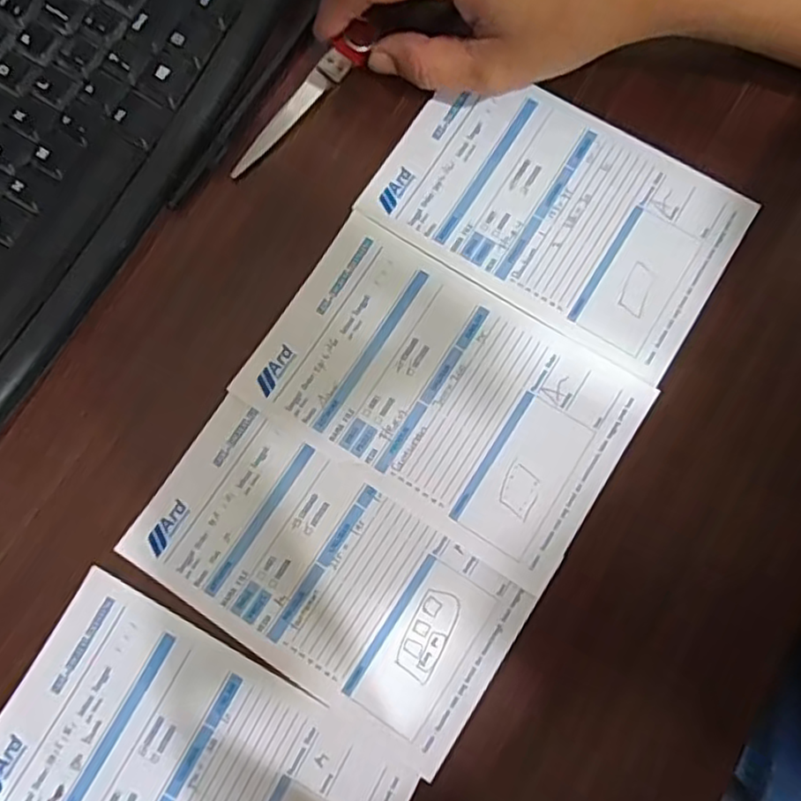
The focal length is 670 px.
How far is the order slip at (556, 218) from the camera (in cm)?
32.0
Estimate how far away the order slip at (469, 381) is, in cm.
30.1
